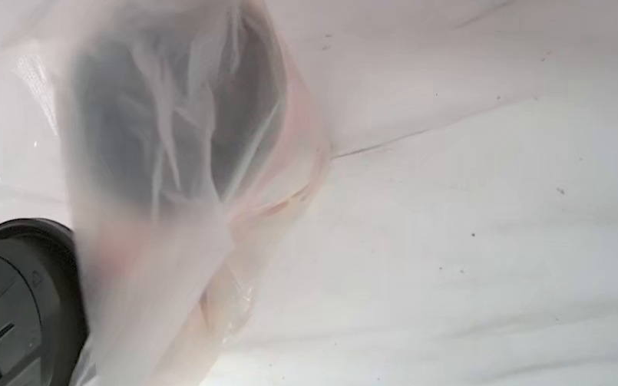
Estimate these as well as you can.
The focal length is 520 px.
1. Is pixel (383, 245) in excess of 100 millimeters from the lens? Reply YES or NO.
YES
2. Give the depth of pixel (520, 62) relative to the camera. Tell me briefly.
Roughly 333 millimeters.
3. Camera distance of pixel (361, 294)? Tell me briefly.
334 millimeters.
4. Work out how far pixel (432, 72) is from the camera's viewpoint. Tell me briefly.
340 millimeters.
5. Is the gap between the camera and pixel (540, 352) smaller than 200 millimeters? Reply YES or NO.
NO
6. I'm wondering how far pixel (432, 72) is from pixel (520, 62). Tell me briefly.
Somewhere around 41 millimeters.
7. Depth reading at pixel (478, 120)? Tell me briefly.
Pixel (478, 120) sits about 333 millimeters away.
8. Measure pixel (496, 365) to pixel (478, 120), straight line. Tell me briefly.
My estimate is 122 millimeters.
